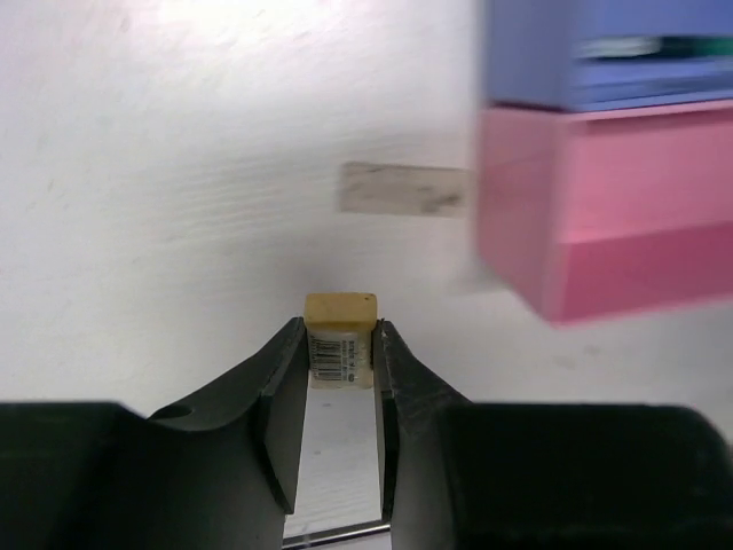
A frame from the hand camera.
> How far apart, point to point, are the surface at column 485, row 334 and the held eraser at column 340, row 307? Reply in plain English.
Taking depth into account, the surface at column 485, row 334 and the held eraser at column 340, row 307 are 13.5 cm apart.
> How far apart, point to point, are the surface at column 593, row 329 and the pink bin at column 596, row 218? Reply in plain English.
Taking depth into account, the surface at column 593, row 329 and the pink bin at column 596, row 218 are 7.0 cm apart.
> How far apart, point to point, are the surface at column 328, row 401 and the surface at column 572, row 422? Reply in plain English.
Taking depth into account, the surface at column 328, row 401 and the surface at column 572, row 422 are 22.6 cm apart.
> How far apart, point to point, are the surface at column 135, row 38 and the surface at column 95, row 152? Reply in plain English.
Taking depth into account, the surface at column 135, row 38 and the surface at column 95, row 152 are 4.8 cm apart.
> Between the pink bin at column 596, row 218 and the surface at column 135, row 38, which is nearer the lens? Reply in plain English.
Measured from the camera, the closer of the surface at column 135, row 38 and the pink bin at column 596, row 218 is the surface at column 135, row 38.
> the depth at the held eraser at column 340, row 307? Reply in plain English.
In this image, the depth of the held eraser at column 340, row 307 is roughly 13.7 cm.
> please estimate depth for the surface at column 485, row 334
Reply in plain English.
The range from the camera to the surface at column 485, row 334 is 24.7 cm.
